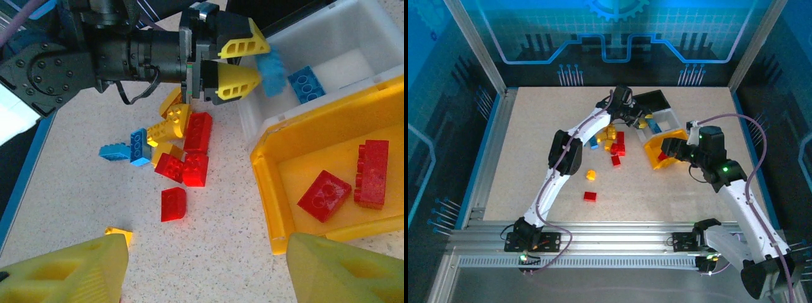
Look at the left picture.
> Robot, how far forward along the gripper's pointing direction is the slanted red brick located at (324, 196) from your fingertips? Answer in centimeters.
14.5
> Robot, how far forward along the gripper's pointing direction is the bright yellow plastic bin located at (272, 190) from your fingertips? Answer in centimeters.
15.7
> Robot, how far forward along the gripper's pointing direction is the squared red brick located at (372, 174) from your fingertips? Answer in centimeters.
13.6
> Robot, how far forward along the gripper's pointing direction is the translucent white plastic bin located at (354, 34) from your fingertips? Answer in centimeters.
26.1
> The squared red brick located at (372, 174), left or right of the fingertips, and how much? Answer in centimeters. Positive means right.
16.1
